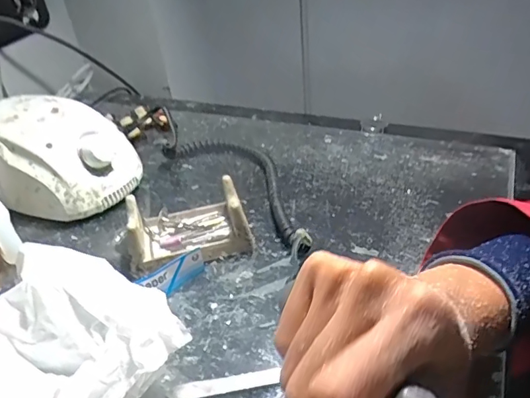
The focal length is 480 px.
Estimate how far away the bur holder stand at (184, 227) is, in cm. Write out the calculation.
Endpoints: (126, 240), (246, 215)
Physical size: about 10.2 cm
Apparent size = sqrt((246 - 126)^2 + (240 - 215)^2) = 123 px
Depth = focal length * physical size / apparent size = 480 * 10.2 / 123 = 39.8 cm
